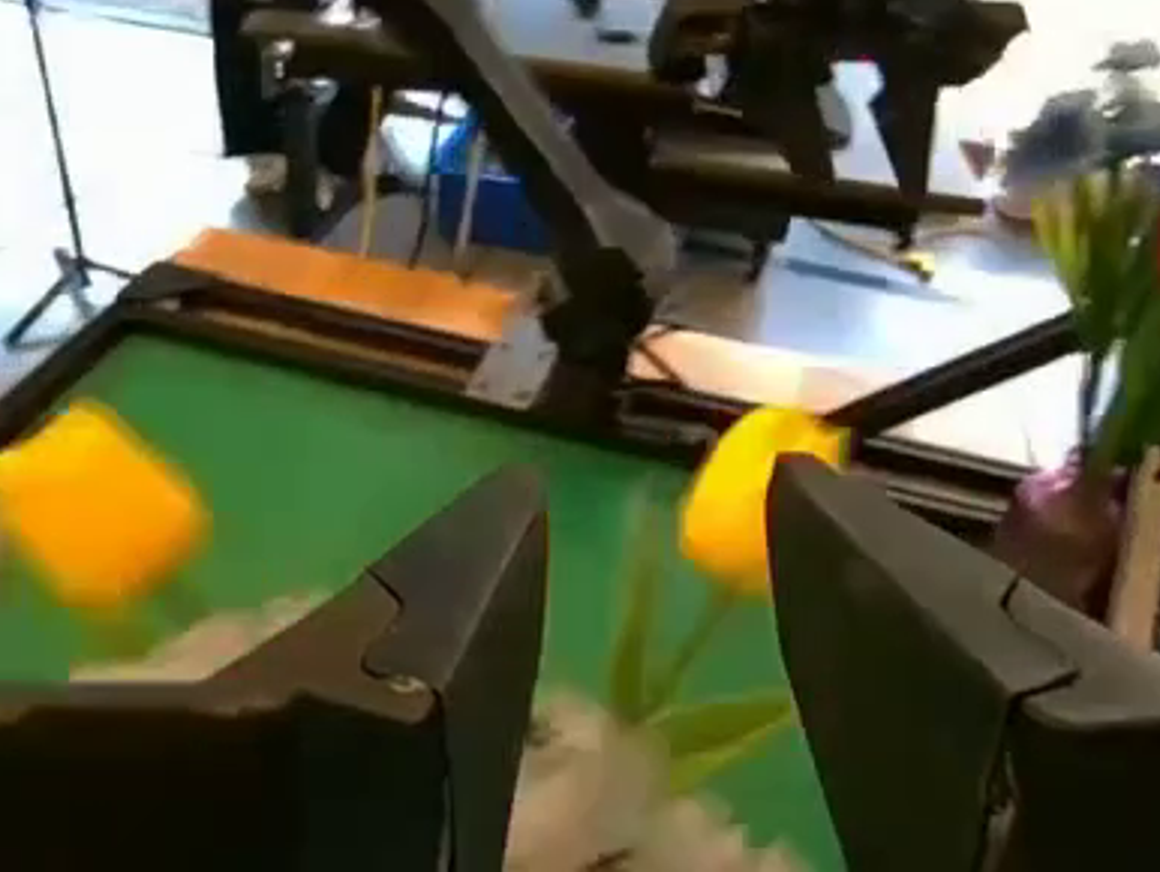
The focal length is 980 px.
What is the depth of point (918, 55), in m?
0.457
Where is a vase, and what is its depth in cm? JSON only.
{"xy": [1053, 539], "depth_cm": 56.7}
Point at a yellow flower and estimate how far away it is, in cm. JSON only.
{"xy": [719, 539], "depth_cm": 23.1}
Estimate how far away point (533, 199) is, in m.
0.644
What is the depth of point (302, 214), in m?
2.403
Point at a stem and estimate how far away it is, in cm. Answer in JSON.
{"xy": [674, 675], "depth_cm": 54.6}
